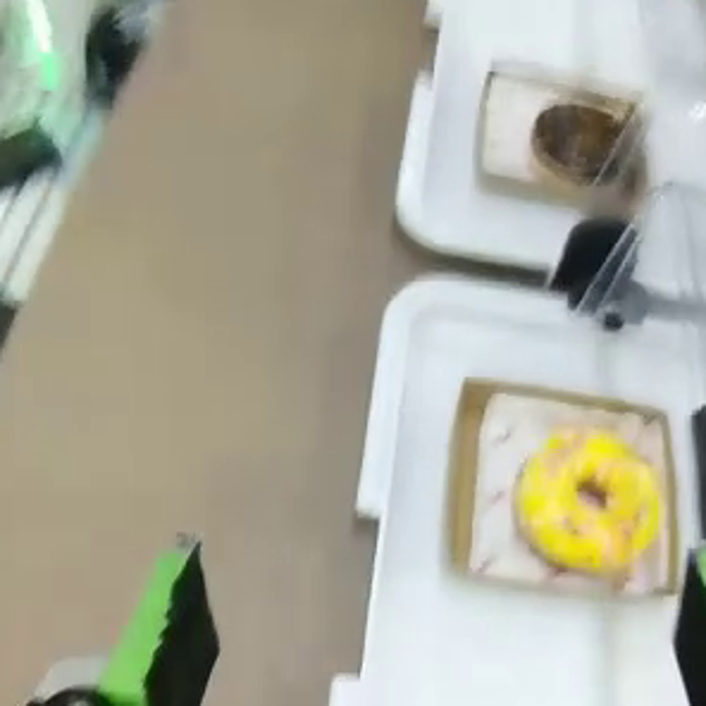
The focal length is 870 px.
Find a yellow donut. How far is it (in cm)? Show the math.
Pixel: (590, 497)
Edges: (530, 458), (646, 550)
Size in pixels = √((646 - 530)² + (550 - 458)²) = 148 px
Real size ≈ 9.3 cm
Distance from the camera = focal length · real size / size in pixels = 870 · 9.3 / 148 = 54.7 cm
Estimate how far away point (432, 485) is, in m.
0.54
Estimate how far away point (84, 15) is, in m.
0.91
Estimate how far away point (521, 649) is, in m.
0.48
